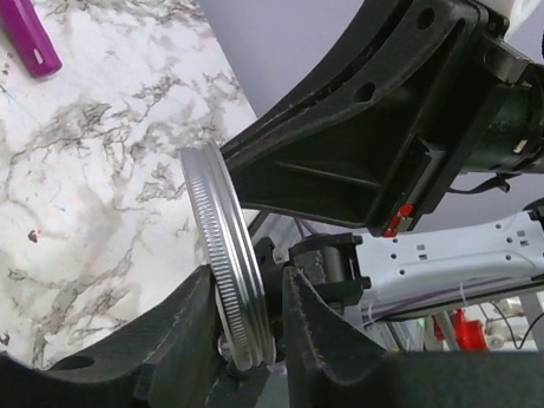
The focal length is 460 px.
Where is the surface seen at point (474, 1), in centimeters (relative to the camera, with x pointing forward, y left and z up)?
(17.4, -7.6, 7.5)

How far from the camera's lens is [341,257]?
0.476m

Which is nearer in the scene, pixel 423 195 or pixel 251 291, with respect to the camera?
pixel 251 291

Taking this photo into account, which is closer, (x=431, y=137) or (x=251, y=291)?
(x=251, y=291)

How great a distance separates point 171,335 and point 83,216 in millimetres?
338

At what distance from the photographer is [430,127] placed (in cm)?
18.8

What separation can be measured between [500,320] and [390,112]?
1.399 meters

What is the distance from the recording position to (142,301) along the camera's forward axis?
1.378 ft

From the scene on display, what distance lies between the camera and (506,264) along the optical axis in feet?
1.521

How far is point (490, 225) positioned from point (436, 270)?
78mm

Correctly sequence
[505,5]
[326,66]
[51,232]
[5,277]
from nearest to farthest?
1. [505,5]
2. [326,66]
3. [5,277]
4. [51,232]

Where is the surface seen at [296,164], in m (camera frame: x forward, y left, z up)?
(0.197, -0.010, 0.017)

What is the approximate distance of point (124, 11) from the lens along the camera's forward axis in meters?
0.536

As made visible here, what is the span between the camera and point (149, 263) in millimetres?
442

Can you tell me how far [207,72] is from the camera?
0.652m

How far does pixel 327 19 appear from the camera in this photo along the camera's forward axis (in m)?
0.675

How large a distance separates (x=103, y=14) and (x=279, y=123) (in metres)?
0.397

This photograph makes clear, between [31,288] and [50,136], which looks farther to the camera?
[50,136]

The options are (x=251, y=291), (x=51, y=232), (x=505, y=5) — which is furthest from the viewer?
(x=51, y=232)

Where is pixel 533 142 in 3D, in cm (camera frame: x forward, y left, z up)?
(21.4, -12.1, 2.9)

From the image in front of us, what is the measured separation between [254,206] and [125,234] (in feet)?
0.850

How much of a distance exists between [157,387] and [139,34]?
545 mm

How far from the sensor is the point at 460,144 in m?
0.183
